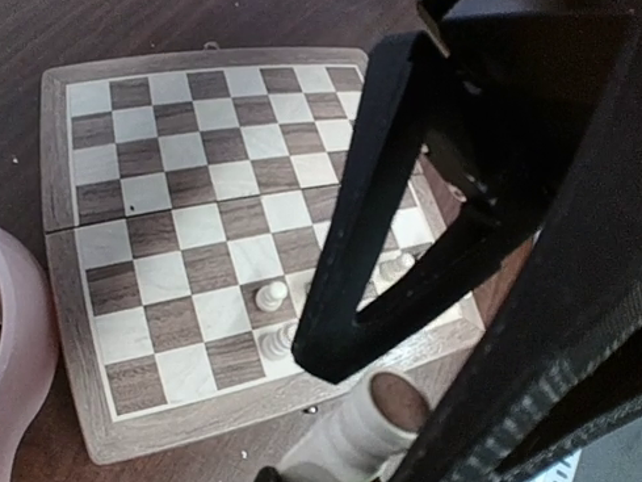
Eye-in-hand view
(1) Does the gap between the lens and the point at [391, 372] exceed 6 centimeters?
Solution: yes
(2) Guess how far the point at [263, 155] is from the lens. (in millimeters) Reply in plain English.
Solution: The depth of the point at [263, 155] is 314 millimeters.
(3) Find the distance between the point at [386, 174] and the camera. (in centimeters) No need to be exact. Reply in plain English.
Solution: From the lens, the point at [386, 174] is about 9 centimeters away.
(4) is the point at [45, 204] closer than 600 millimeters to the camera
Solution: yes
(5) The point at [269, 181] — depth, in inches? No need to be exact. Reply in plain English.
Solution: In camera coordinates, the point at [269, 181] has a depth of 12 inches.
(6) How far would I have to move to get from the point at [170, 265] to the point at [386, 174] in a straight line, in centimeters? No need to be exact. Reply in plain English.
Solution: The straight-line distance between the point at [170, 265] and the point at [386, 174] is 20 centimeters.
